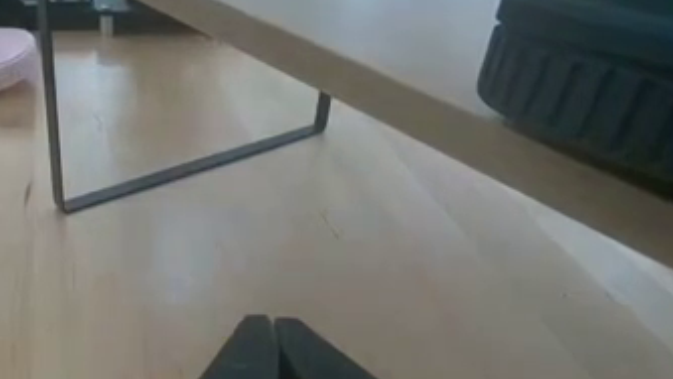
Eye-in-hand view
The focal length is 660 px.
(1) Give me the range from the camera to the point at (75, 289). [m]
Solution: 0.292
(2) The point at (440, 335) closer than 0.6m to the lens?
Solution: yes
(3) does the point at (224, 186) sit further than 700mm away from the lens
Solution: no
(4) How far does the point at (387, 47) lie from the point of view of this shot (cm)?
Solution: 19.0
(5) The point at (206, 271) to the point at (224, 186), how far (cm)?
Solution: 8.2
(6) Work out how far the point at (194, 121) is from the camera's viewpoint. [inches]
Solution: 18.0
